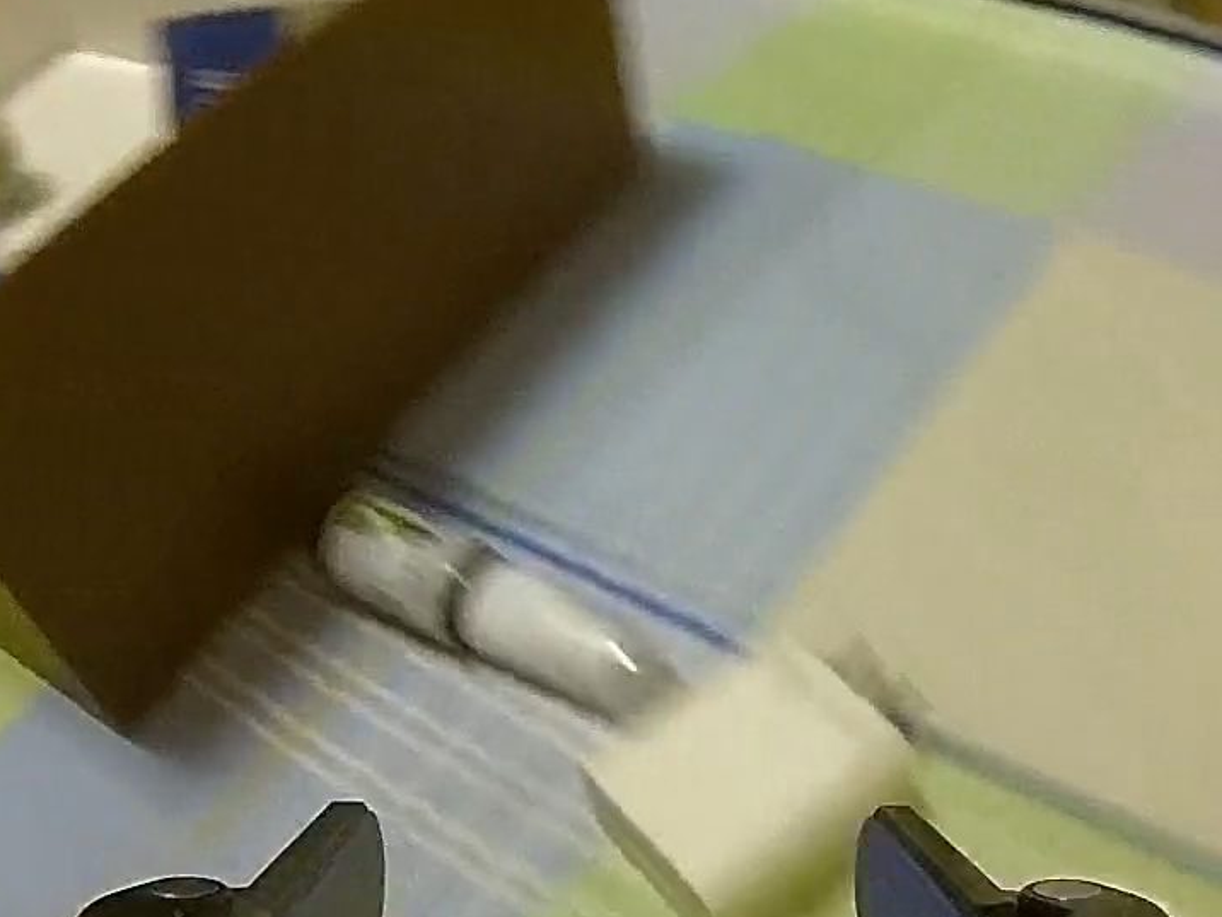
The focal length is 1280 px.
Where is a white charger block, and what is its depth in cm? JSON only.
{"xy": [741, 796], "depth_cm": 23.5}
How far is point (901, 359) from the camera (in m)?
0.338
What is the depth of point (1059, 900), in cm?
9.5
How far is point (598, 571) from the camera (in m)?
0.307
